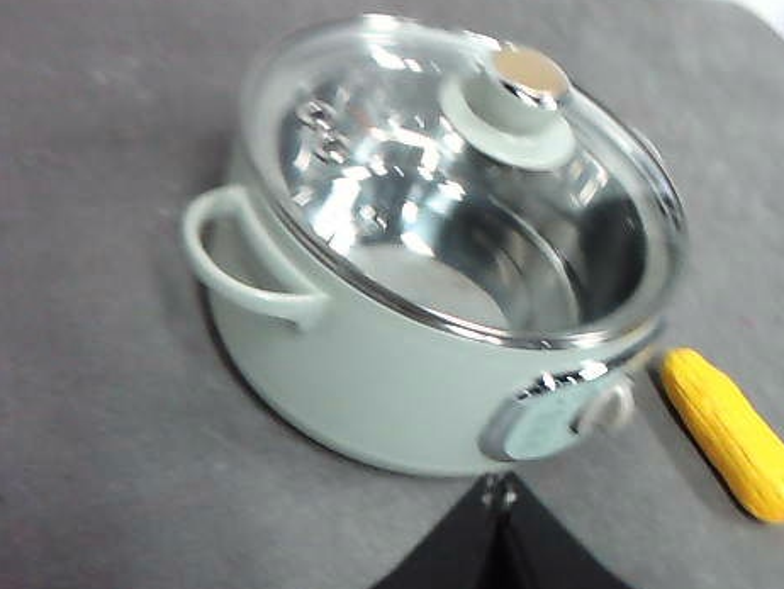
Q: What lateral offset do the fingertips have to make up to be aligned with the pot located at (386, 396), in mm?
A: left 51 millimeters
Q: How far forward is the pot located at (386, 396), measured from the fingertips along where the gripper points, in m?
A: 0.204 meters
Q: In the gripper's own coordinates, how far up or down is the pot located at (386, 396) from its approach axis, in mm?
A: down 73 millimeters
